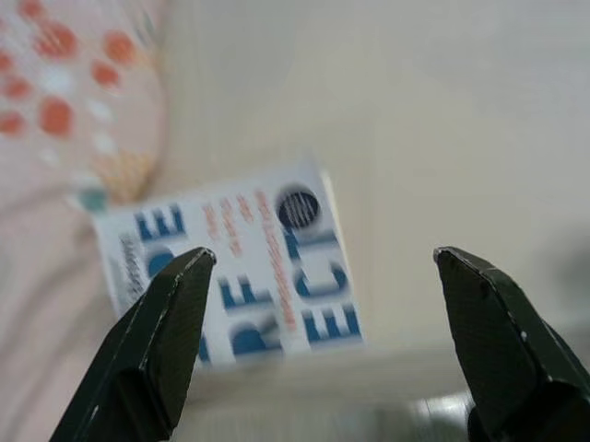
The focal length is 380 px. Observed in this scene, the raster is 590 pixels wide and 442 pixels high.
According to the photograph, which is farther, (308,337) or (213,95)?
(213,95)

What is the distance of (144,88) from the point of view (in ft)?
1.266

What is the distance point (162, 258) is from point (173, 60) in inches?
10.26

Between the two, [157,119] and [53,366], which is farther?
[157,119]

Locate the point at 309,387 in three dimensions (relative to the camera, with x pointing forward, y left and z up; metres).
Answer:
(0.308, -0.008, -0.139)

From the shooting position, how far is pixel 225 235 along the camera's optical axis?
0.987 feet

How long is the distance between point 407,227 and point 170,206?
19.9 cm

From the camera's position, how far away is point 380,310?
0.297 m

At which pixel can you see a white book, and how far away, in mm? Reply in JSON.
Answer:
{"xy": [235, 267], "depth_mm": 299}

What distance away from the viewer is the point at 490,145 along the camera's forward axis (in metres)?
0.326

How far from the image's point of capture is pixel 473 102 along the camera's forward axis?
345 mm

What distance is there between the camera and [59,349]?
25.8cm

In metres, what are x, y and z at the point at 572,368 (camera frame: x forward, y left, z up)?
(0.063, -0.047, -0.025)

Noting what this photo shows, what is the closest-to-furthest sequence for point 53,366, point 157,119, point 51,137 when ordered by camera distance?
point 53,366, point 51,137, point 157,119

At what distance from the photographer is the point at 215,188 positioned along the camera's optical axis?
0.302 m

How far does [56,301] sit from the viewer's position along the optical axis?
265 millimetres

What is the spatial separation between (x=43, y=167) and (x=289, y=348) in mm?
241

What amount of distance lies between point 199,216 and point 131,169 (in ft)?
0.301
